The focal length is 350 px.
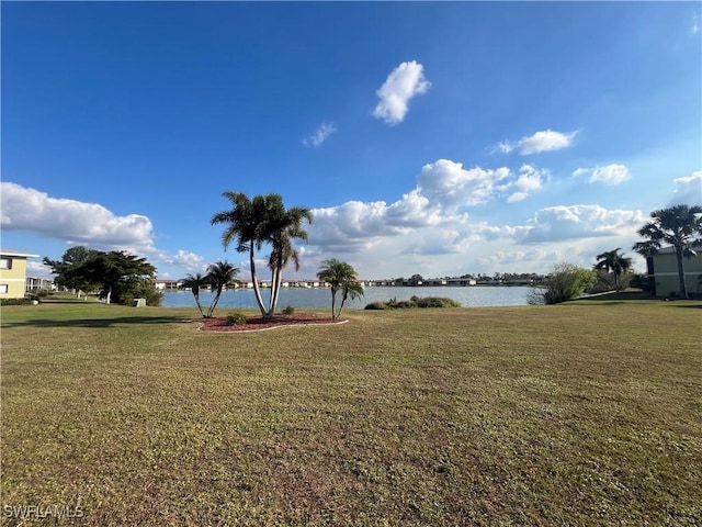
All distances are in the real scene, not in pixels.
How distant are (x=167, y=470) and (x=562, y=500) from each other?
351 centimetres

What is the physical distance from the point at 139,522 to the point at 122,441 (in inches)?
61.0

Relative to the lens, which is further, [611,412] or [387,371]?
[387,371]

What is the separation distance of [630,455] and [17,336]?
1554cm

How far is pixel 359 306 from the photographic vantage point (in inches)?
1214

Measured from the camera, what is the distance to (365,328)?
13883mm

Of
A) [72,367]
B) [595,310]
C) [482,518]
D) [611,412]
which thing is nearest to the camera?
[482,518]

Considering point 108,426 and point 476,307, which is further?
point 476,307

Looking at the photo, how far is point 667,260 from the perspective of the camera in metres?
37.8

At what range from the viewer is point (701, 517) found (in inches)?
104

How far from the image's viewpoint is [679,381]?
238 inches

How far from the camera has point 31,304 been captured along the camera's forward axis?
27922 mm

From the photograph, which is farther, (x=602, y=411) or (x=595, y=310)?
(x=595, y=310)

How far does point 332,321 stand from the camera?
16422mm

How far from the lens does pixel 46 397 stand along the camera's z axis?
5.28 metres

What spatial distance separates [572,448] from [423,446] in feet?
5.17

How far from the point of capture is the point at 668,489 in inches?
118

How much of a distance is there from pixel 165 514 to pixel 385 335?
9.53 metres

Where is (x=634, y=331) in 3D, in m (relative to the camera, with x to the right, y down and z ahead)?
(9.86, 2.34, 12.01)

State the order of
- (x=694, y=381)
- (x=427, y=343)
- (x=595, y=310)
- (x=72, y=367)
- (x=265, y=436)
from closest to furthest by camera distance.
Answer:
1. (x=265, y=436)
2. (x=694, y=381)
3. (x=72, y=367)
4. (x=427, y=343)
5. (x=595, y=310)

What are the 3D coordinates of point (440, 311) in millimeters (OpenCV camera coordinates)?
(5891, 3144, 22766)

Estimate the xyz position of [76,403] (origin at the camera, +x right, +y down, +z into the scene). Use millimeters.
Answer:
(-4002, 2037, 5031)

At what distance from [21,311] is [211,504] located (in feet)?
86.0
